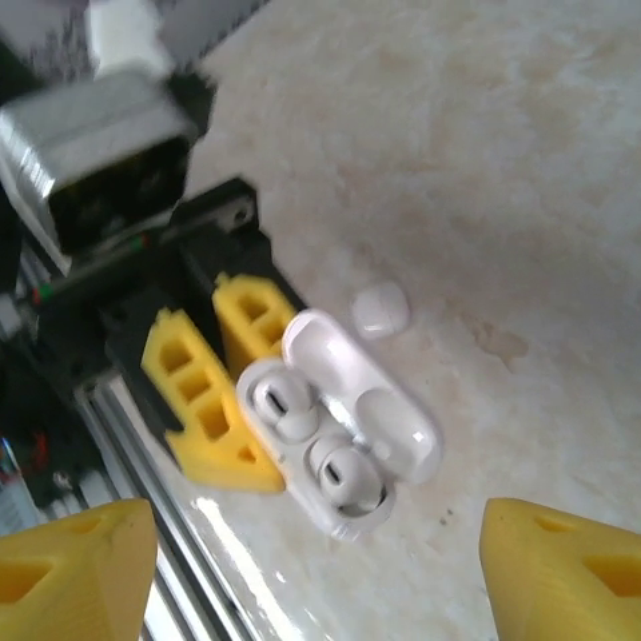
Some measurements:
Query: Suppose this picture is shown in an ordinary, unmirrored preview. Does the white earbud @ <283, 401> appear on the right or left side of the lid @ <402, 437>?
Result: left
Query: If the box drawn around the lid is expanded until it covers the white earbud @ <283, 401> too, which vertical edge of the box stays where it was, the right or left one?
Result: right
